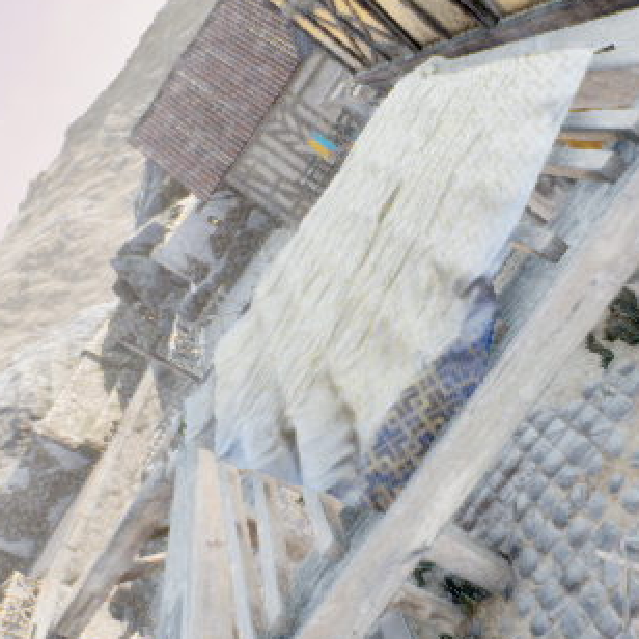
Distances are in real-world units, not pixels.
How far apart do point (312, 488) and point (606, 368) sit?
454 cm

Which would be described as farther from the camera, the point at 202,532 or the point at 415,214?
the point at 202,532

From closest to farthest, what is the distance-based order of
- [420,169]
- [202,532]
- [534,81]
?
[534,81] → [420,169] → [202,532]

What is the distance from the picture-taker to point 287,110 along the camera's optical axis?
21.2 meters

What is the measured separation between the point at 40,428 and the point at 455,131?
34235 mm

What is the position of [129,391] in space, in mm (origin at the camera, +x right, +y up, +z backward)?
(-9898, -3816, -37225)

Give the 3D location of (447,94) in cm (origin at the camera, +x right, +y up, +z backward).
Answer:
(66, 114, -329)

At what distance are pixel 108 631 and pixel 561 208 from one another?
88.0 ft

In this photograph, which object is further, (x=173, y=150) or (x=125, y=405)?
(x=125, y=405)

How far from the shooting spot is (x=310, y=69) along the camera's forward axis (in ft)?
68.8

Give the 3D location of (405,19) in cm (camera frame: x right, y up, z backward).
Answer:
(59, 197, -432)

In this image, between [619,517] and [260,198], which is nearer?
[619,517]

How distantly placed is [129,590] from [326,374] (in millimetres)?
26583

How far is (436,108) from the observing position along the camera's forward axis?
3.32 m

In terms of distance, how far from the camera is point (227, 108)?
21.8 meters

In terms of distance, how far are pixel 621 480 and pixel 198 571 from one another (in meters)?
3.57

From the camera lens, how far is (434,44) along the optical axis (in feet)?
14.3

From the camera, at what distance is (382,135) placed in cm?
405

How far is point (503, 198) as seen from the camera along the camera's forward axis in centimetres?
207

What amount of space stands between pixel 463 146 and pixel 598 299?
40.6 inches

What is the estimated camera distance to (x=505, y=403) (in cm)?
190

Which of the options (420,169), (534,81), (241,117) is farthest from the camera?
(241,117)

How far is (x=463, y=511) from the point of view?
21.6 ft
